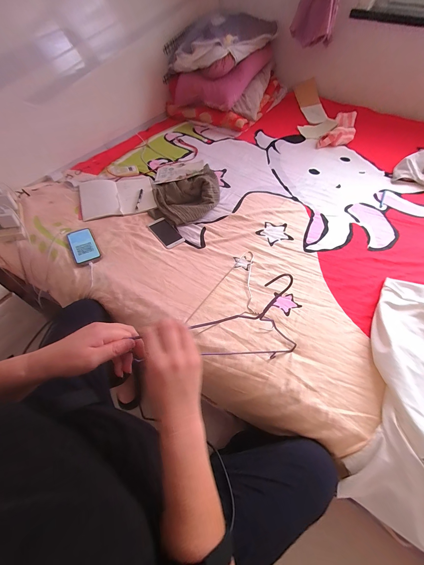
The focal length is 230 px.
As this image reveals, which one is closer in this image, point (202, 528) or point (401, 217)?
point (202, 528)

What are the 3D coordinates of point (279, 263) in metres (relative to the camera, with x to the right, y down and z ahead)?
(0.221, -0.061, 0.751)

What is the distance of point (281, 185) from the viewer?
98.2 centimetres

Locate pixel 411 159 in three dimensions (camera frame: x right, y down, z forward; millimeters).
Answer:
(895, -551, 1024)

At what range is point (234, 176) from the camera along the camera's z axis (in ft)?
3.33

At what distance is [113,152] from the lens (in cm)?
107.6

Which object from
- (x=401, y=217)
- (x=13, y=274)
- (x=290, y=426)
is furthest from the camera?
(x=401, y=217)

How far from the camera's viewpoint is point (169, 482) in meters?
0.26

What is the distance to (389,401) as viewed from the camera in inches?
20.12

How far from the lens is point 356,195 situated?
954mm

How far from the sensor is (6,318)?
738mm

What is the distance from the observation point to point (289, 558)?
827mm

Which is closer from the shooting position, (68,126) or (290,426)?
(290,426)

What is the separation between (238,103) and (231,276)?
0.98 m

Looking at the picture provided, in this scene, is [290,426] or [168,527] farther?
[290,426]

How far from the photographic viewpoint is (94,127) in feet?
3.75

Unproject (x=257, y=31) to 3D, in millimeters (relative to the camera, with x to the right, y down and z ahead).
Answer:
(228, -1254, 1139)

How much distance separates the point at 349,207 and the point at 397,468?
831 mm

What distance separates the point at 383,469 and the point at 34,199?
1261 mm

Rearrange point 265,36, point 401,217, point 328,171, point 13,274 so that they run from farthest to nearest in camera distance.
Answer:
1. point 265,36
2. point 328,171
3. point 401,217
4. point 13,274

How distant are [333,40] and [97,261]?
1.61 m

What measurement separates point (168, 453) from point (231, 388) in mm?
307

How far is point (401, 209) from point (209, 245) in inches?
31.16
